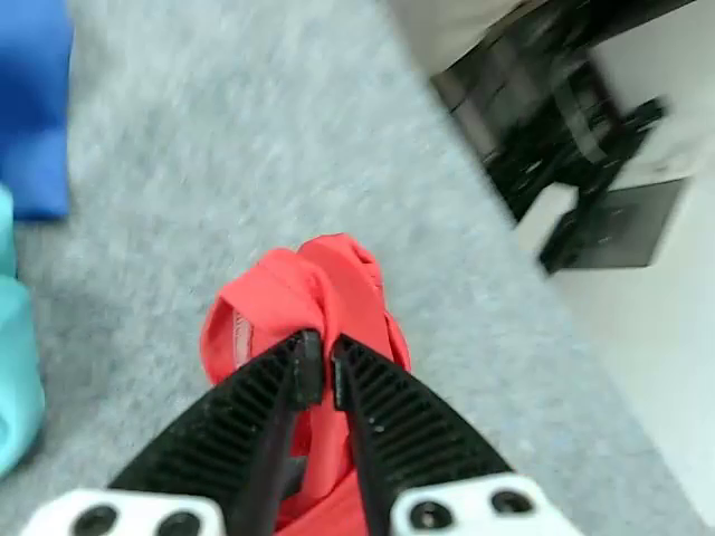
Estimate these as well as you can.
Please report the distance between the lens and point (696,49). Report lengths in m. 0.993m
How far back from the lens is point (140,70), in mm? 273mm
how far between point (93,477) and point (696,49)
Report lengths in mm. 1221mm
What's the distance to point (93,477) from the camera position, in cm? 24.3cm
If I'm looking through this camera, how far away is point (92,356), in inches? 9.9in
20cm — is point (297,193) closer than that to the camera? no
